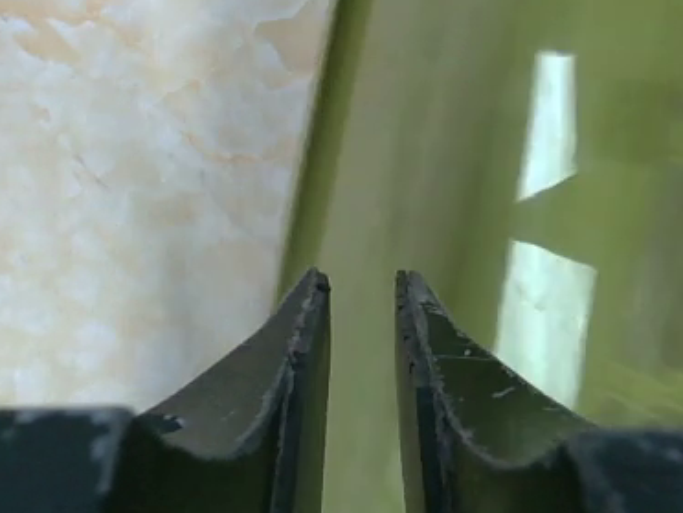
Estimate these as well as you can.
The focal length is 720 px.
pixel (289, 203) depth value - 334 mm
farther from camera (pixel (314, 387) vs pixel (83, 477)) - pixel (314, 387)
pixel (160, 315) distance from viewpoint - 347 mm
